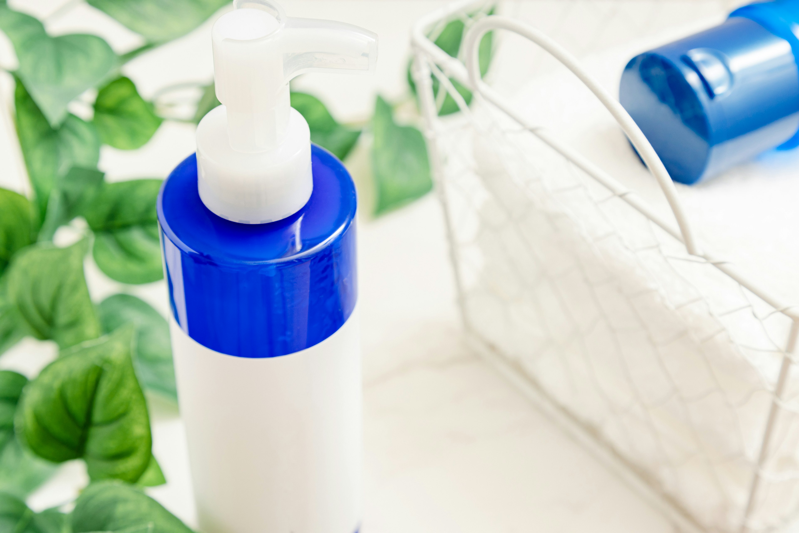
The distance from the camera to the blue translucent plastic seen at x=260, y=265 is 33 cm.
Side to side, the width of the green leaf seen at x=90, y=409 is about 4 cm.
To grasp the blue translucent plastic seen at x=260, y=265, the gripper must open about 5 cm.
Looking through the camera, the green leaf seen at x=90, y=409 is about 40 cm away.
